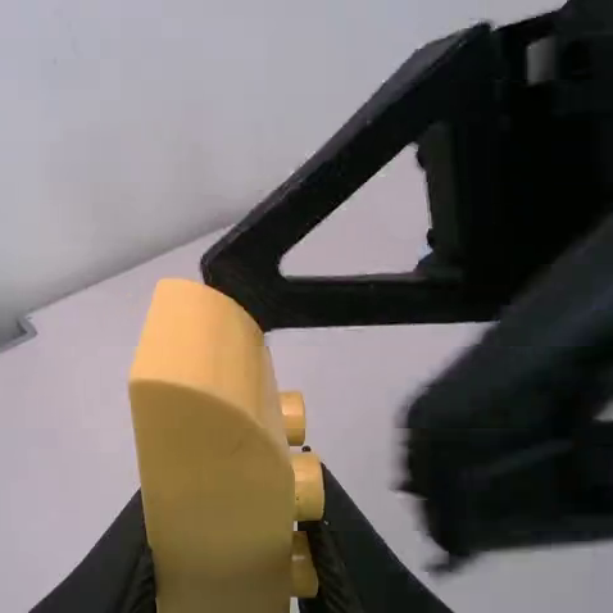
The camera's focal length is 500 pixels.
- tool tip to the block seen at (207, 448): 38 millimetres
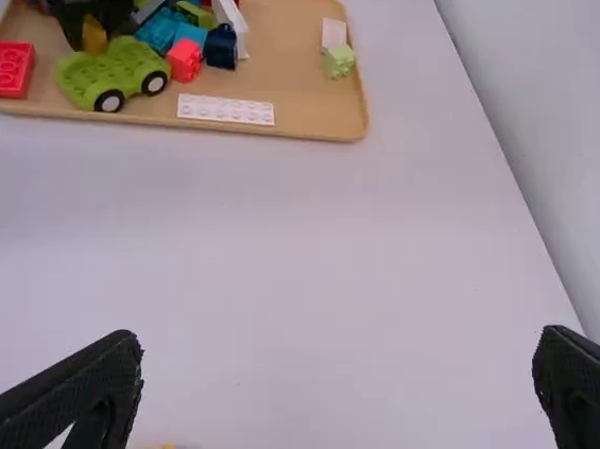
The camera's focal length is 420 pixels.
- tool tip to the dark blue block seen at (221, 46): 421 millimetres
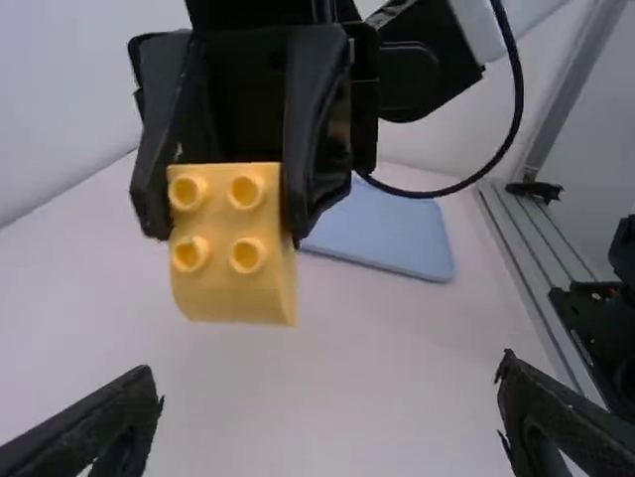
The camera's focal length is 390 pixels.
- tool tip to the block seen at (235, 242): 41 millimetres
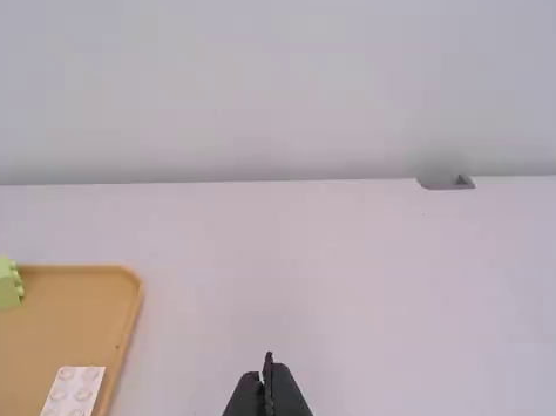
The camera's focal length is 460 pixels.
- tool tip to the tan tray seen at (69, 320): 310 millimetres
